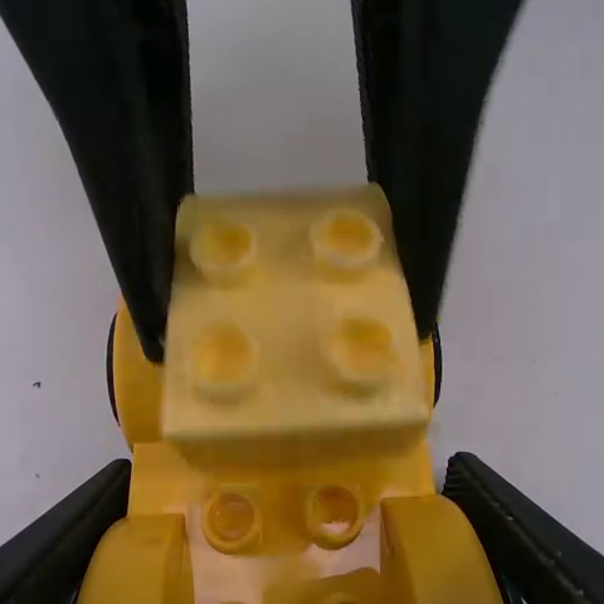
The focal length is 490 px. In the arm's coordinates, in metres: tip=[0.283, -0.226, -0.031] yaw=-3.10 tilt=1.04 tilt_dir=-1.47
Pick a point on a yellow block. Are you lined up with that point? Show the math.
Yellow block: at (295, 364)
Where the gripper would land if lowered vertically: (292, 485)
Error right in the picture: about 0.004 m
Error up in the picture: about 0.007 m
Picture right, in the arm's axes = (cos(yaw), sin(yaw)) = (cos(-3.10), sin(-3.10)) = (-0.999, -0.042)
Picture up, in the arm's axes = (-sin(yaw), cos(yaw)) = (0.042, -0.999)
Move = error right * picture right + error up * picture up = 0.004 * (-0.999, -0.042) + 0.007 * (0.042, -0.999) = (-0.004, -0.007) m
Goal = tip + move = (0.283, -0.226) + (-0.004, -0.007) = (0.279, -0.233) m
Distance to move = sqrt((-0.004)^2 + (-0.007)^2) = 0.008 m
Lined up (within 0.02 m)? 0.008 < 0.02, so yes
